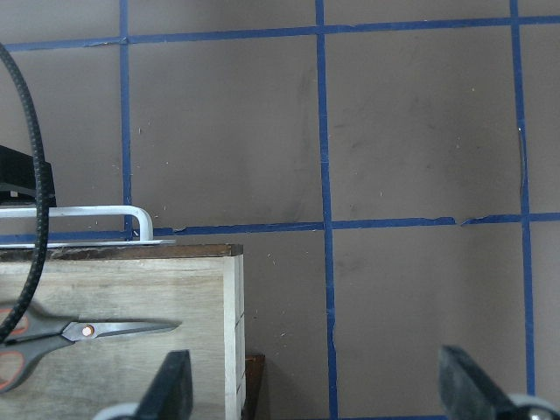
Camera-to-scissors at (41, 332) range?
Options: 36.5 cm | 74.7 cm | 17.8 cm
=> 36.5 cm
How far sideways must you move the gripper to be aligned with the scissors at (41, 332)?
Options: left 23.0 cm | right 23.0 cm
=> left 23.0 cm
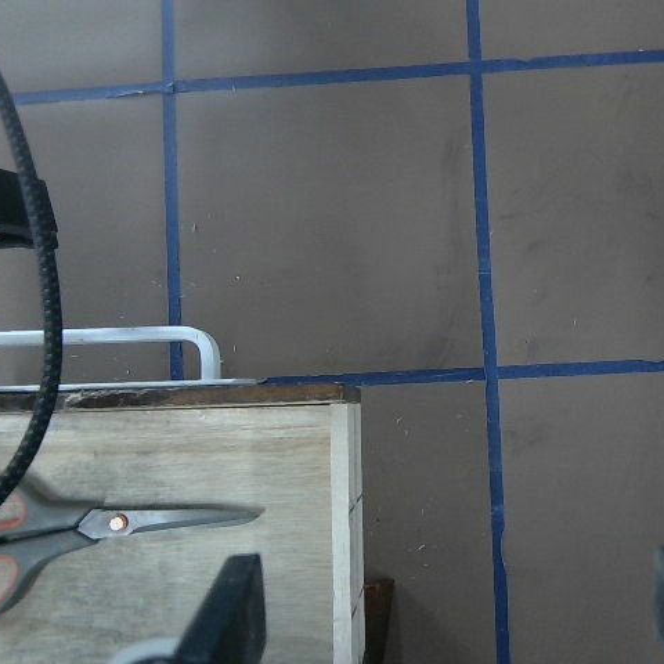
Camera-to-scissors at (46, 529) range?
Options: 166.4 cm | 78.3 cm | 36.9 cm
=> 36.9 cm
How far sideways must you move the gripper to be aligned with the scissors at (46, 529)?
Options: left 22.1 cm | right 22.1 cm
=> left 22.1 cm
